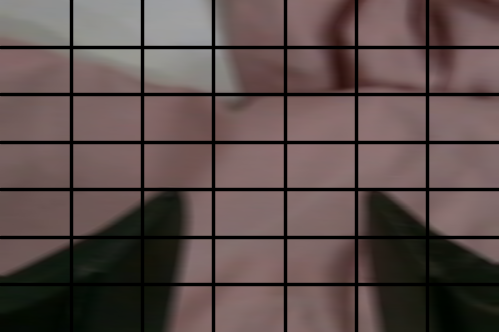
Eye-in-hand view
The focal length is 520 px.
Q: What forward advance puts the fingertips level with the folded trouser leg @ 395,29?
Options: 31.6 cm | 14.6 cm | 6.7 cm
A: 14.6 cm
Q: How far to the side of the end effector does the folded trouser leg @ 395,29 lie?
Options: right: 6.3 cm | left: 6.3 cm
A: right: 6.3 cm
